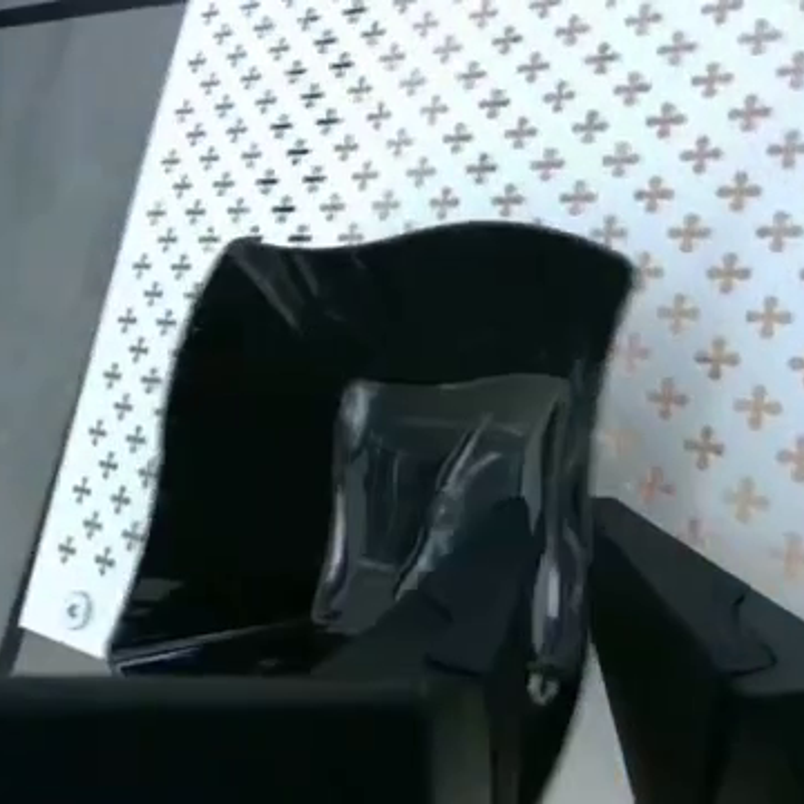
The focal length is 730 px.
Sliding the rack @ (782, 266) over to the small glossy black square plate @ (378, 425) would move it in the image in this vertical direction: down.
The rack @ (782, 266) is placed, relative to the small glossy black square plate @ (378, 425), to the right in this shot.
